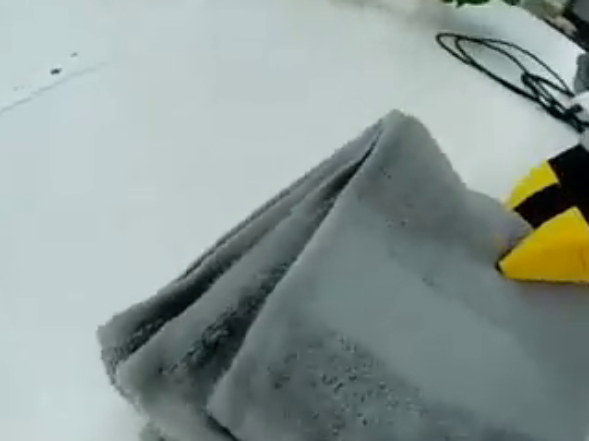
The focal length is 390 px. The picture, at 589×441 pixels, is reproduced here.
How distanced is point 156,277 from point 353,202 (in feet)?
0.325

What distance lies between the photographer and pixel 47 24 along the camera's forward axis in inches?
15.16

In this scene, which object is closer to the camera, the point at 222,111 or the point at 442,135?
the point at 222,111

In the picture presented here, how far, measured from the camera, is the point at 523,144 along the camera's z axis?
35.3 cm

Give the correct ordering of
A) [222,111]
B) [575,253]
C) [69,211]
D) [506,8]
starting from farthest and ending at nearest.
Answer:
[506,8], [222,111], [69,211], [575,253]

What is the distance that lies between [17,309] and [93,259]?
0.048 metres

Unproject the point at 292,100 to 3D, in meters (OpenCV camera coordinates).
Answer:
(-0.003, -0.097, 0.305)

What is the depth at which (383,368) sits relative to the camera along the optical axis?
5.06 inches

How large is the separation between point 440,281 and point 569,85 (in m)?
0.713

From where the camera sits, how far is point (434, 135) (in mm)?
314

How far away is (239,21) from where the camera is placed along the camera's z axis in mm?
411

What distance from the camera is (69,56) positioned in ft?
1.060

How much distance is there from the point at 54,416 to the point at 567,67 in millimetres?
1061

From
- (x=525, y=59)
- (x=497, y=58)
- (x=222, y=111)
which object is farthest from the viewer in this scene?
(x=525, y=59)

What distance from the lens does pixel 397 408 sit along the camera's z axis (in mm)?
122

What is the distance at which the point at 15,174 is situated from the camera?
0.213 m

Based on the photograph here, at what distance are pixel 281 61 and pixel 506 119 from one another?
0.246 m

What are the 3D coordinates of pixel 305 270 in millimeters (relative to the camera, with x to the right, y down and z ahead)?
(4, 19, 146)

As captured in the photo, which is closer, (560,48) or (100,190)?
(100,190)

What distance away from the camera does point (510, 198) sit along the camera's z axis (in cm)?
18.5

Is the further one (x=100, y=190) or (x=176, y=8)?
(x=176, y=8)

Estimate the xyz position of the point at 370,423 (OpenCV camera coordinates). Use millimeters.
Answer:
(25, 67, 117)

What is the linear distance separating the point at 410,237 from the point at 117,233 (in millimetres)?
147
